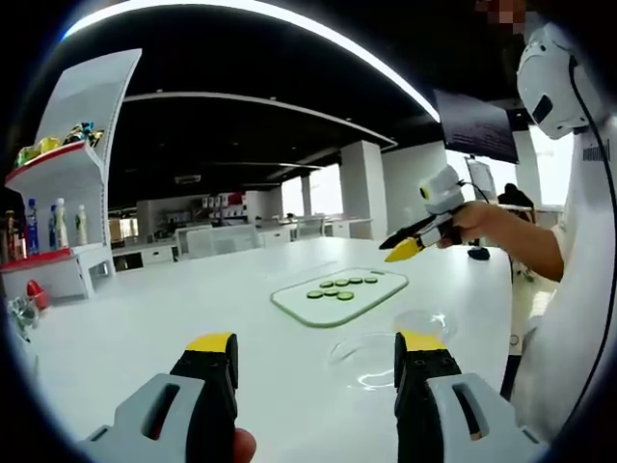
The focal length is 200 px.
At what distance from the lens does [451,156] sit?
148.41 inches

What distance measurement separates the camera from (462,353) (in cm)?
16.5

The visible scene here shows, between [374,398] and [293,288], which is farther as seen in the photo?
[293,288]

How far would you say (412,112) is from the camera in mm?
3138

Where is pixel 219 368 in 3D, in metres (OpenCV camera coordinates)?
(-0.040, 0.056, 0.065)

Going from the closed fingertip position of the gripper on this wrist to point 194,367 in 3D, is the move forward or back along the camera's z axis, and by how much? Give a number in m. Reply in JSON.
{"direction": "back", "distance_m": 0.063}

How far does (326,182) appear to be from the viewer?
5795 mm

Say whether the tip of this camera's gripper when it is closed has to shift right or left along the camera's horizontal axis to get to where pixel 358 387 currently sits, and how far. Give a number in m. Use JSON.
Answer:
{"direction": "right", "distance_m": 0.046}

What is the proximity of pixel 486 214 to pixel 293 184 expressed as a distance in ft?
19.607

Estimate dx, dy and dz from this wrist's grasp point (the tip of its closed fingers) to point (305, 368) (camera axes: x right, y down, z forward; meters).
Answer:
(-0.009, 0.103, 0.074)

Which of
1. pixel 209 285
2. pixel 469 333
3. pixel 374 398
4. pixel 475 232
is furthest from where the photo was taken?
pixel 209 285

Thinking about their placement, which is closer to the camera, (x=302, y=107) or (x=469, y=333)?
(x=469, y=333)

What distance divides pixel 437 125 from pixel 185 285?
512.5cm

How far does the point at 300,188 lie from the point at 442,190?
587.0 cm

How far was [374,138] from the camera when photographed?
4.367 meters

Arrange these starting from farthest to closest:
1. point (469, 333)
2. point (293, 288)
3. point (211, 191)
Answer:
point (211, 191), point (293, 288), point (469, 333)

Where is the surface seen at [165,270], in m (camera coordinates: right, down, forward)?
(-0.647, 0.152, 0.698)

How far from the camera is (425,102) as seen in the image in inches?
90.64

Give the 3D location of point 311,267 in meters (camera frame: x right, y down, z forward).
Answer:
(-0.010, 0.104, 0.653)

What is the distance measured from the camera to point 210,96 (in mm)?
2019

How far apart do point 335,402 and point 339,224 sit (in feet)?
11.008

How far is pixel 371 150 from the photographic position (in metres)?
4.482

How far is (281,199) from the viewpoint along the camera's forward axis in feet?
20.325

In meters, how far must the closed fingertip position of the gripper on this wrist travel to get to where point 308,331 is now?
0.185

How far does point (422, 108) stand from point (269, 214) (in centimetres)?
493.3

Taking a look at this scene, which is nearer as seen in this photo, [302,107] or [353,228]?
[302,107]

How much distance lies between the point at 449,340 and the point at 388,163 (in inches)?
227.83
